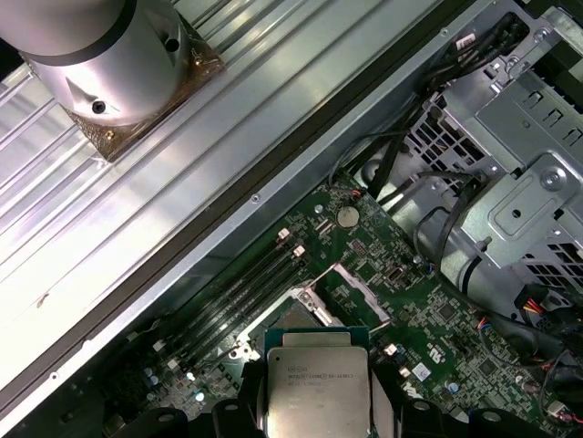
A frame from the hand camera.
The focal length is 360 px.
The range from the camera to point (499, 243) is 247 millimetres.
Measured in 3D, the distance from point (468, 340) to point (45, 416) is 329 millimetres.
From where the picture was taken, point (45, 416) is about 227 millimetres away.
The nearer to the camera, of point (468, 340) and point (560, 325), is point (560, 325).
Seen from the camera, point (35, 311) lies at a depth of 366 millimetres.
In terms of distance to the camera, between point (569, 250) and point (296, 261) the larger belongs to point (296, 261).
The distance from point (560, 325) to point (296, 261) is 207 millimetres.
The real-world distance between point (569, 250) and point (499, 243) is approximately 62 millimetres.
